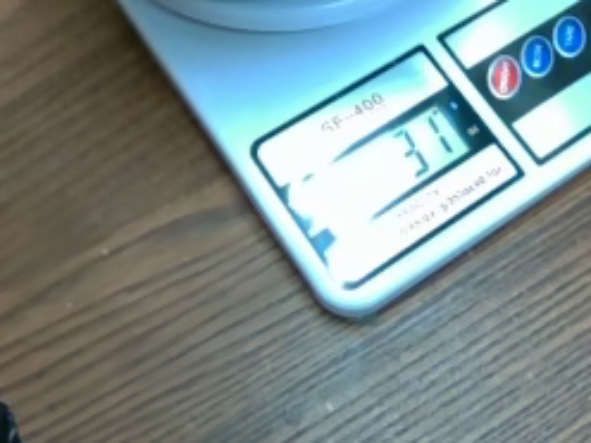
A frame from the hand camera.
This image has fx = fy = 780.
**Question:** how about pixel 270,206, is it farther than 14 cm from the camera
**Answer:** yes

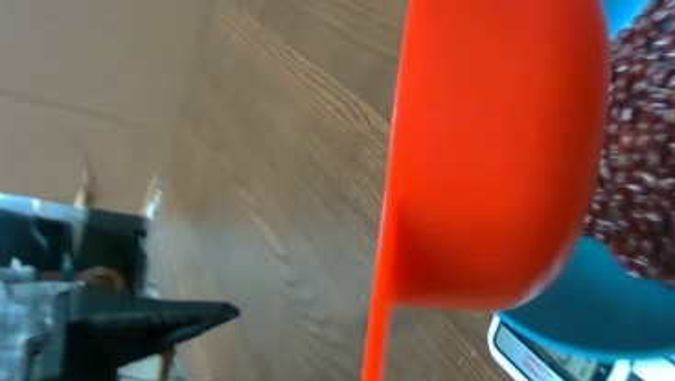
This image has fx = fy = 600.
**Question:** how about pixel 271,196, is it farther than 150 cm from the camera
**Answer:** no

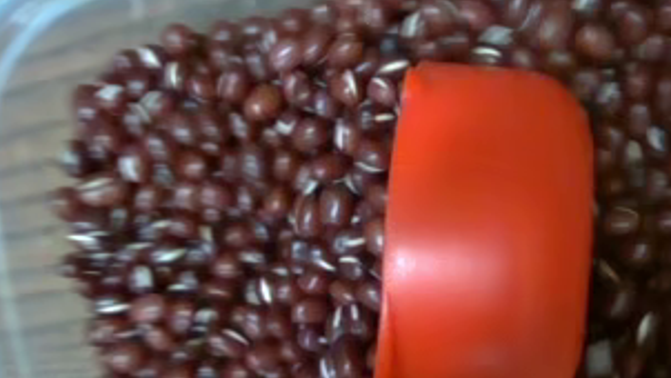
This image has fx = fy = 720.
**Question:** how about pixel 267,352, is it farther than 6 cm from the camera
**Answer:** yes

